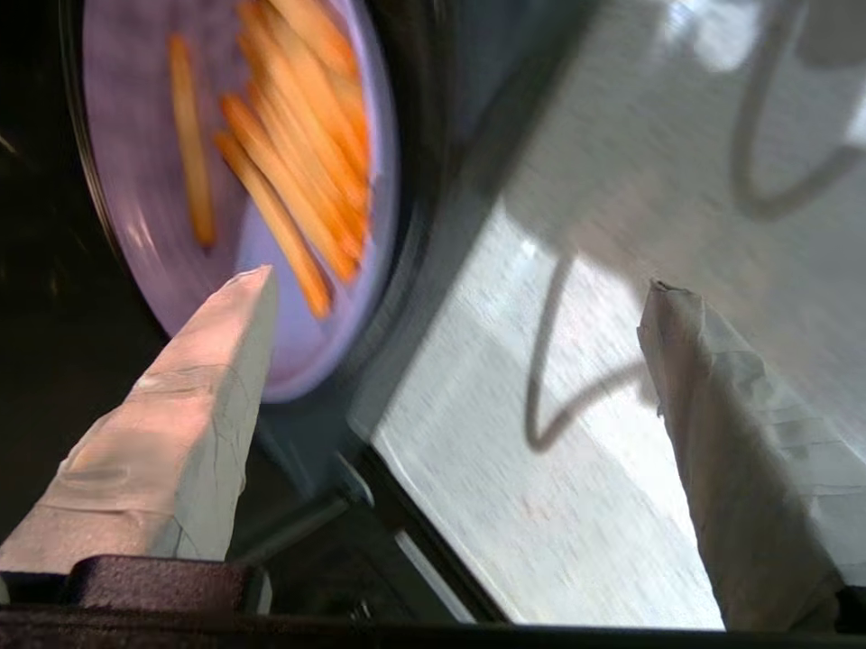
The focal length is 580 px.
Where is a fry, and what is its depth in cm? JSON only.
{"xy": [186, 118], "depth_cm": 26.1}
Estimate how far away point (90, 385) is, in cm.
33.3
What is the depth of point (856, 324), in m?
0.180
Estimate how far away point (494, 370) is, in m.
0.275
